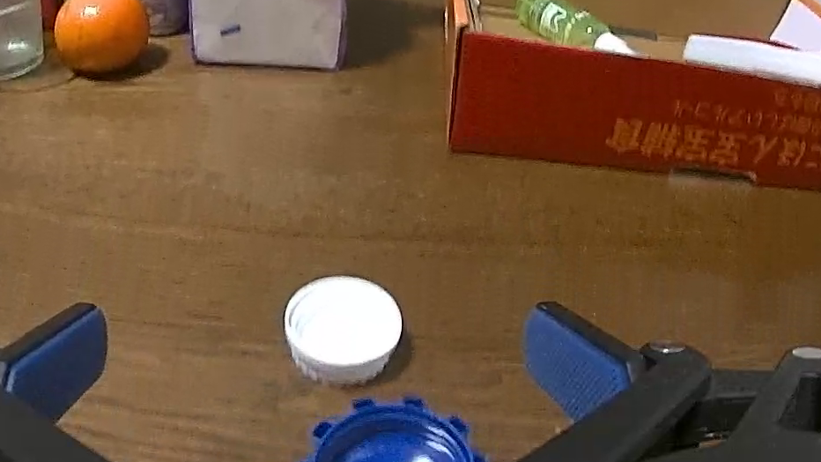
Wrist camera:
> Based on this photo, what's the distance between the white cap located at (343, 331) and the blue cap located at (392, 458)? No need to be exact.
about 50 mm
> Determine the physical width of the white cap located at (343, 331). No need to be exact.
about 41 mm
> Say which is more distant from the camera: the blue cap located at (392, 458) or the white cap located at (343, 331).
the white cap
